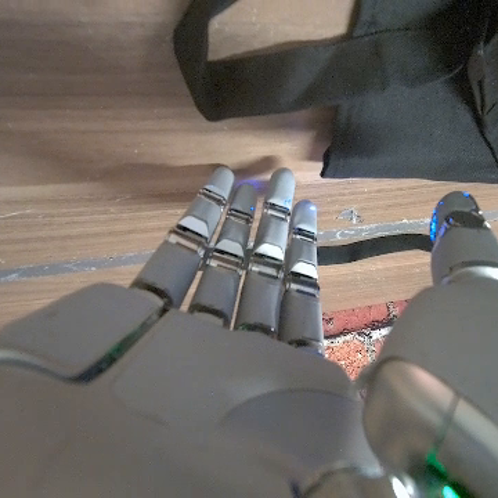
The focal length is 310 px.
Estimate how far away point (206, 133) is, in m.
0.153
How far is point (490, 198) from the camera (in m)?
0.274
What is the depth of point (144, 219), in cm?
20.2
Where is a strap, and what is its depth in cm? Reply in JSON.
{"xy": [295, 78], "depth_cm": 12.1}
